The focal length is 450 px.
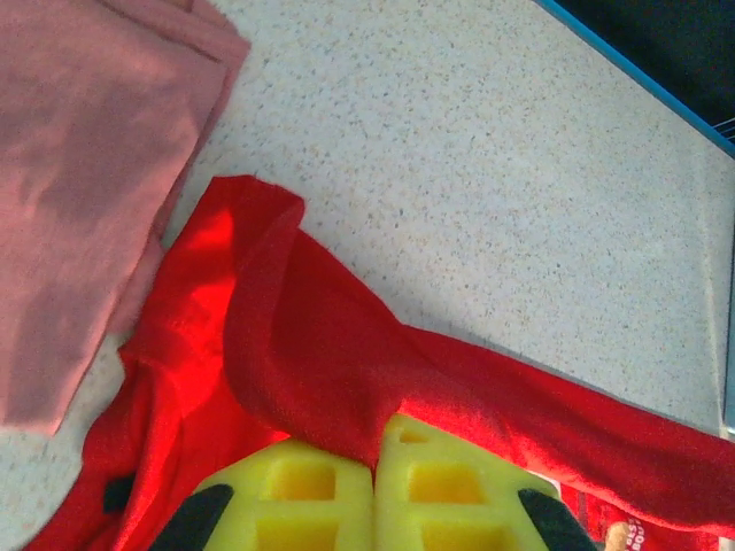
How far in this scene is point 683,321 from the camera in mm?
490

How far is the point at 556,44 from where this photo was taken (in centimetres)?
44.4

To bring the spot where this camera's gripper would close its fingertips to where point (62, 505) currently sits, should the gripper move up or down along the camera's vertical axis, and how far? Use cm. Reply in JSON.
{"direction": "down", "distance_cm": 7.9}

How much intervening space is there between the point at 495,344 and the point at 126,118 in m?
0.29

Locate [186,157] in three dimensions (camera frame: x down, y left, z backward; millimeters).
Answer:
(-63, 97, -240)

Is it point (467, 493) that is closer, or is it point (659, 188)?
point (467, 493)

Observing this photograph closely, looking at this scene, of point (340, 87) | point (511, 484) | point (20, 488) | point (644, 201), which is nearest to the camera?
point (511, 484)

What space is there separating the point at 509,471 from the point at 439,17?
39.6cm

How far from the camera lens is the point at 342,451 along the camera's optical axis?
73 mm

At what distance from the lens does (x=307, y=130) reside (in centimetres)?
30.5

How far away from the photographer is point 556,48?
443mm

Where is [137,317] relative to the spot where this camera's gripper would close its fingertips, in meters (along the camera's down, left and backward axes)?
(-0.012, 0.120, -0.136)

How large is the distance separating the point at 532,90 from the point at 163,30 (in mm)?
322

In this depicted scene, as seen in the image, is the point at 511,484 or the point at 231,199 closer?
the point at 511,484

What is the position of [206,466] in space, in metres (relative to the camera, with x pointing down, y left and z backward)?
(0.104, 0.088, -0.241)

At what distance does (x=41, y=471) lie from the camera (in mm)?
216

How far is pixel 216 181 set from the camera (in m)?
0.26

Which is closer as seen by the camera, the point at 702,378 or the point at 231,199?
the point at 231,199

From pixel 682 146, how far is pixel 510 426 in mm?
433

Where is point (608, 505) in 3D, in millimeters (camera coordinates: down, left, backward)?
(199, -207, -381)

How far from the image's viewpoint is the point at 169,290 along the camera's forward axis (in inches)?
9.11

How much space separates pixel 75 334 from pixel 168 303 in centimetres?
4.3

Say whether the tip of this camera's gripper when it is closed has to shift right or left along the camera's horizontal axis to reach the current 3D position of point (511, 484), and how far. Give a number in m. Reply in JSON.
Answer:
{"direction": "right", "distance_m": 0.019}

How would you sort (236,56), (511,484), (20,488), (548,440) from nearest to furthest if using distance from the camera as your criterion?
(511,484), (20,488), (236,56), (548,440)

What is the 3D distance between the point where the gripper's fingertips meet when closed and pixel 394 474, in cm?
2.8

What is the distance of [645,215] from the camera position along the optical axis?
1.578 feet

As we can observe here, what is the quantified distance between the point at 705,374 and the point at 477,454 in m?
0.56
